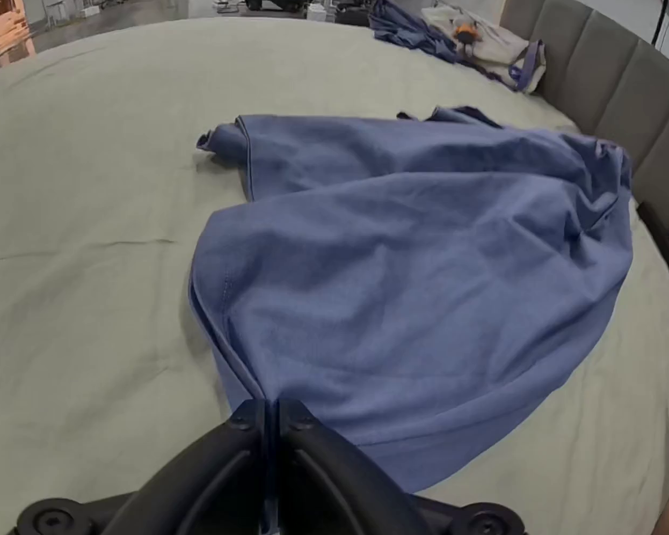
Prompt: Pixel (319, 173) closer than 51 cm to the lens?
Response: Yep

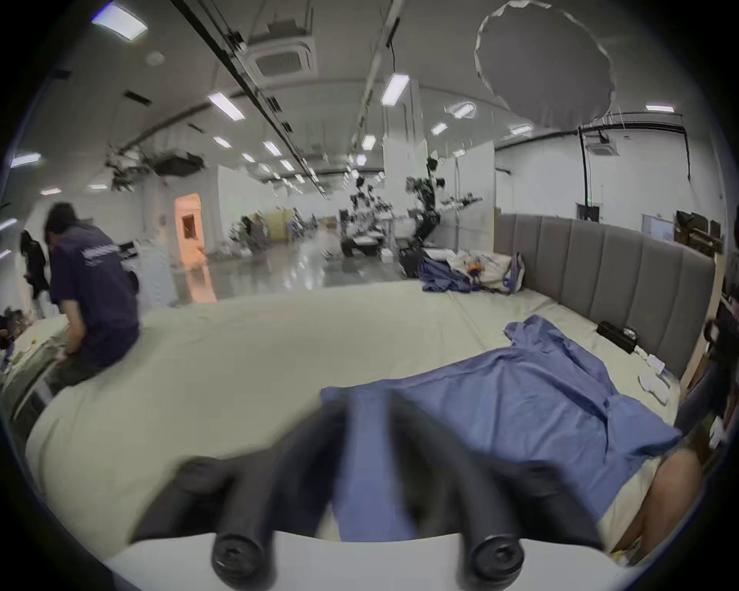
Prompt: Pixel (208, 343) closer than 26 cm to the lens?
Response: Nope

